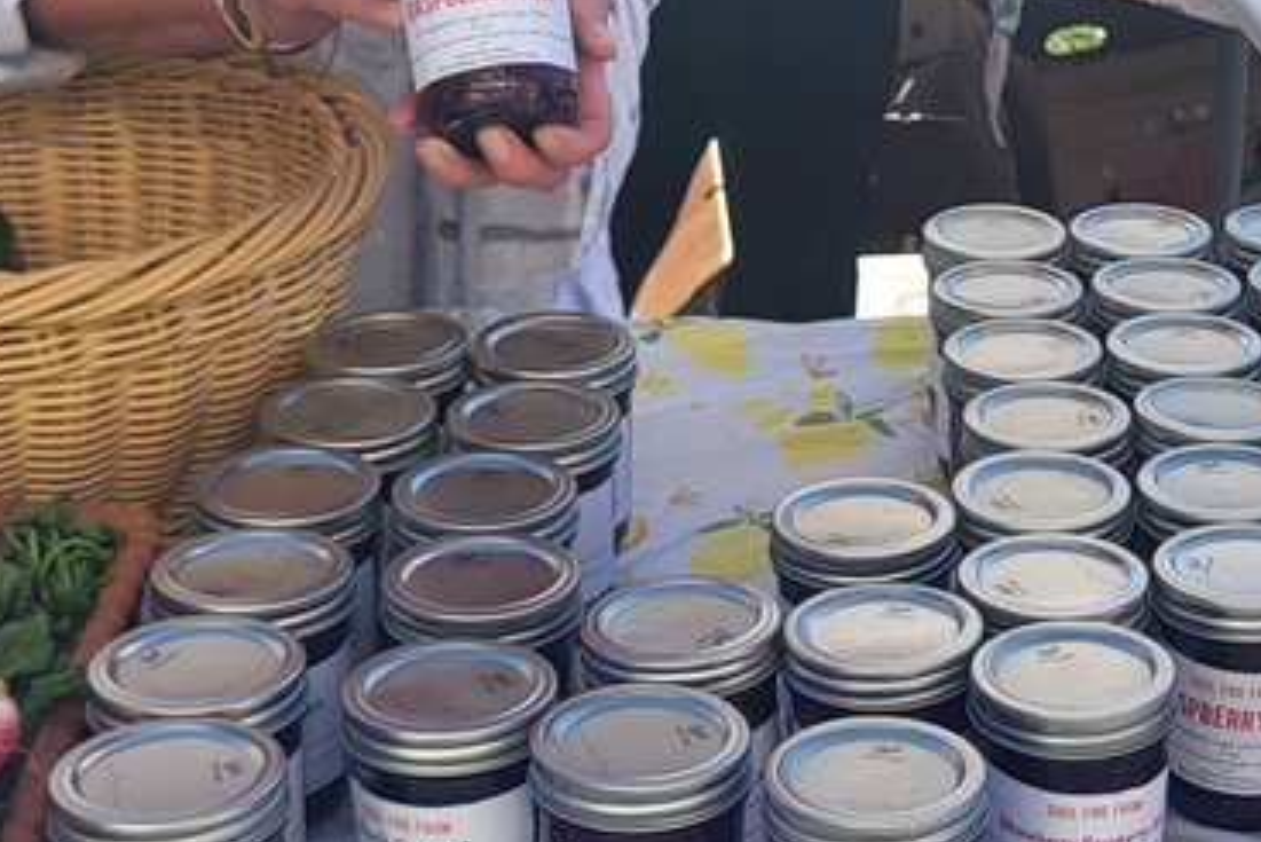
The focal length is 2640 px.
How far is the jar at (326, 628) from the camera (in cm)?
99.3
